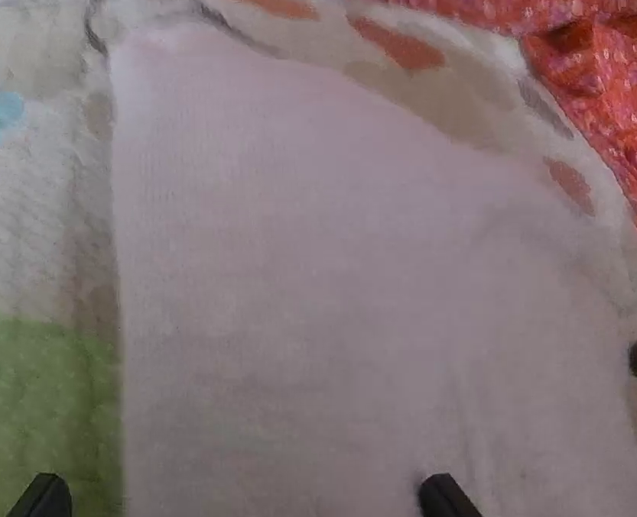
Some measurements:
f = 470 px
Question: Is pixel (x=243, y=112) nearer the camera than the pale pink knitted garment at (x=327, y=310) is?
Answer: No

